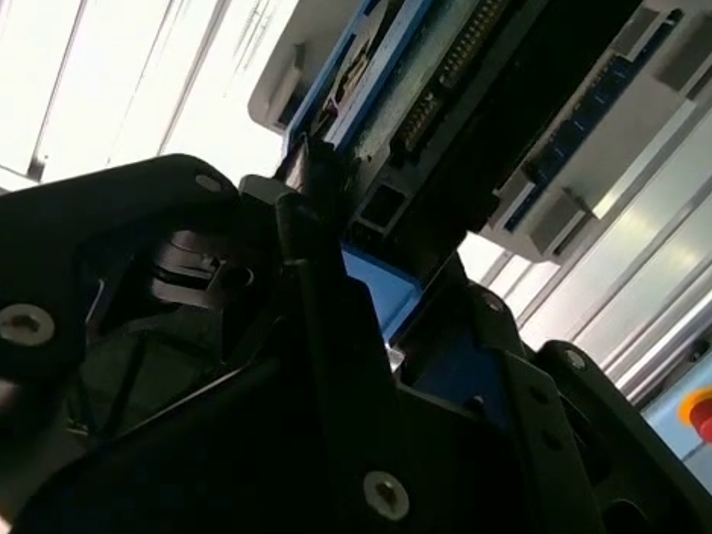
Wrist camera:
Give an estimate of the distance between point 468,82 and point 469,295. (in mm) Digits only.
42

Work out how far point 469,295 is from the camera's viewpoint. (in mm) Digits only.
125

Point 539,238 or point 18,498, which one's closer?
point 18,498

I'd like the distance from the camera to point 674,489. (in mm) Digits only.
99

